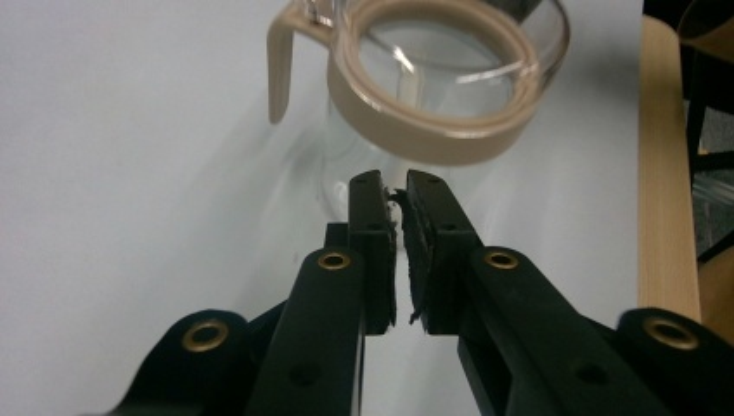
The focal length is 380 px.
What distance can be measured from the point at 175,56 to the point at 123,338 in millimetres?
183

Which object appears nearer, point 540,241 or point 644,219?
point 540,241

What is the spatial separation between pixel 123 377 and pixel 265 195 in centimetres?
10.3

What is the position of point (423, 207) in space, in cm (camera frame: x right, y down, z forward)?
(1.4, 0.0, 9.3)

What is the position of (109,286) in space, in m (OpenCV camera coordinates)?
(-0.118, 0.036, 0.171)

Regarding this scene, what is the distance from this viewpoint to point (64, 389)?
0.489 feet

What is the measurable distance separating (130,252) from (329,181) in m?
0.106

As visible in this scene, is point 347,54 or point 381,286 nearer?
point 381,286

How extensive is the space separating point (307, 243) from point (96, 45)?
7.82 inches

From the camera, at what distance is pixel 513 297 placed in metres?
0.064

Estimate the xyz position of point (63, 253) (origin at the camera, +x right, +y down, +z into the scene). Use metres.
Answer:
(-0.143, 0.021, 0.175)

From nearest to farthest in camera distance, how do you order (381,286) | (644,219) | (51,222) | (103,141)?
(381,286) < (51,222) < (103,141) < (644,219)

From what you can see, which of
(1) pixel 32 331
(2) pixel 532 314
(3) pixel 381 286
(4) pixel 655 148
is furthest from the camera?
(4) pixel 655 148

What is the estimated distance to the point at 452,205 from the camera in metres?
0.093

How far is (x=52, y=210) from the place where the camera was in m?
0.185

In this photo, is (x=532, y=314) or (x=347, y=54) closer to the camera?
(x=532, y=314)

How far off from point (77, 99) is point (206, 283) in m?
0.145

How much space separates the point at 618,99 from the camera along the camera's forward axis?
29.4 centimetres

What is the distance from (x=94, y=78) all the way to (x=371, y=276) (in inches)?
9.59

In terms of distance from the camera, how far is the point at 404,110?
0.403ft

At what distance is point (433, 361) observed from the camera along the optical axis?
17.4 cm

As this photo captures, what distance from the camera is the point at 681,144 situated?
0.286 m

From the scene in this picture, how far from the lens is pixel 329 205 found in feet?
0.678
